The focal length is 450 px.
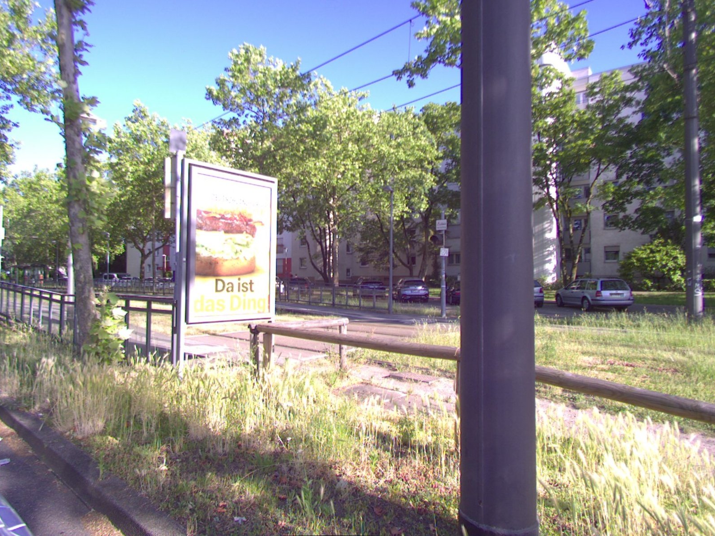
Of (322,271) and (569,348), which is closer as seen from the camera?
(569,348)

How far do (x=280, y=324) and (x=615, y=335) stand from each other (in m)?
8.23

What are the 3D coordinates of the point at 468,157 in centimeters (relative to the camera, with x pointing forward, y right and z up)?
(209, 51, 49)

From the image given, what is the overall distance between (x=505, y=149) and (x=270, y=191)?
4.72 metres

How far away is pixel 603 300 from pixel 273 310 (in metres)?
17.7

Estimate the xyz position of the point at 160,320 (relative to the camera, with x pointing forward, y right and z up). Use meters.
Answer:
(13.84, -6.26, -1.63)

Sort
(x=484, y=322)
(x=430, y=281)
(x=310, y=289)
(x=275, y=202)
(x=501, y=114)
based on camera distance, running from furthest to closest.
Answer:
1. (x=430, y=281)
2. (x=310, y=289)
3. (x=484, y=322)
4. (x=275, y=202)
5. (x=501, y=114)

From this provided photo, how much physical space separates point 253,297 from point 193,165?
5.98ft

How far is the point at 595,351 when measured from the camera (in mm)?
8330

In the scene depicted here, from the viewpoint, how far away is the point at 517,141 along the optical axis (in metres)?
1.98

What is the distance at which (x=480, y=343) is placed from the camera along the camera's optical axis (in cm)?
875

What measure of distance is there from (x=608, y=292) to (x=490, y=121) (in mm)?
20305

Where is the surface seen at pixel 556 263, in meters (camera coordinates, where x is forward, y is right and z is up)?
(38.39, 16.62, 0.37)

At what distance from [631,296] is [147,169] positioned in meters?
28.1

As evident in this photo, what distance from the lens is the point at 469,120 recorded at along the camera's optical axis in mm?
2102

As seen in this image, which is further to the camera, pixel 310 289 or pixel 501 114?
pixel 310 289

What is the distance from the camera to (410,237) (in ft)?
150

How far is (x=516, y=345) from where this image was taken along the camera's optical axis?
8.37 metres

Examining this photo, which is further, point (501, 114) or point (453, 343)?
point (453, 343)

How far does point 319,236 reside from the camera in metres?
44.7

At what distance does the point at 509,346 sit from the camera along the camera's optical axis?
816 centimetres

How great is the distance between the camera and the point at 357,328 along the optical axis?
12.2m

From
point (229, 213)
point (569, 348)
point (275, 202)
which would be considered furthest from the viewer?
point (569, 348)
